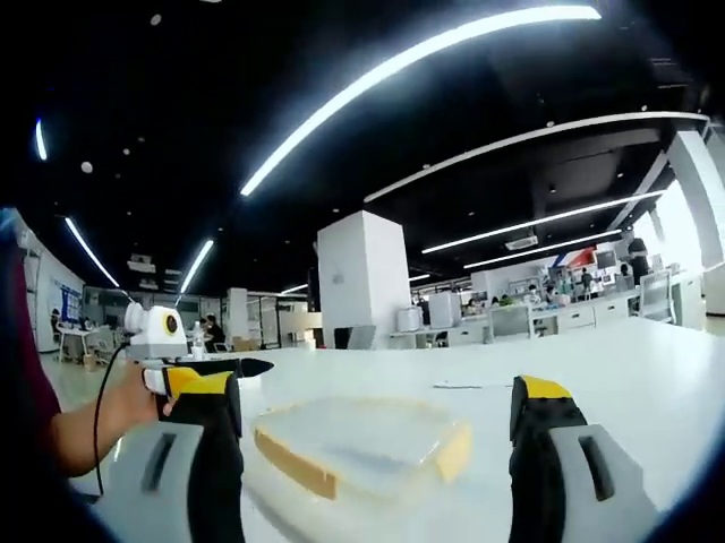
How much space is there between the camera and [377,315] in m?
3.177

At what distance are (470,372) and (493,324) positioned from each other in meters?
1.795

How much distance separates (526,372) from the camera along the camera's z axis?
45.3 centimetres

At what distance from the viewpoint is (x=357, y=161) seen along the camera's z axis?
8.610 feet

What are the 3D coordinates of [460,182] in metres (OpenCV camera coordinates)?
(1.227, -1.355, 3.189)

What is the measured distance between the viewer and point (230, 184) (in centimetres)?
258.6

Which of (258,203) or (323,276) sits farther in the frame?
(323,276)

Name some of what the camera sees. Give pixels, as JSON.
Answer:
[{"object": "white table", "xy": [634, 362]}]

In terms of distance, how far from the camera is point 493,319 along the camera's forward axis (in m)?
2.124

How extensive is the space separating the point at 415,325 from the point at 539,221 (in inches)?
148.58

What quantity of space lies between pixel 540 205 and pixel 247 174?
16.092 ft

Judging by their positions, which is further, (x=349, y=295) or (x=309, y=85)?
(x=349, y=295)

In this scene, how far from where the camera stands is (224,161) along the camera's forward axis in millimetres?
2174

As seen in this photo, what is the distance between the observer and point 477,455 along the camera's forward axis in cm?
20.0

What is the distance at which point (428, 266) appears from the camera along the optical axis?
5556 millimetres

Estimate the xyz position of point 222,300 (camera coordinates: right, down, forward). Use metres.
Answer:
(-4.345, 0.726, 5.700)

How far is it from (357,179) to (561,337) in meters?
2.859

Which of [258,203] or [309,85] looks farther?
[258,203]
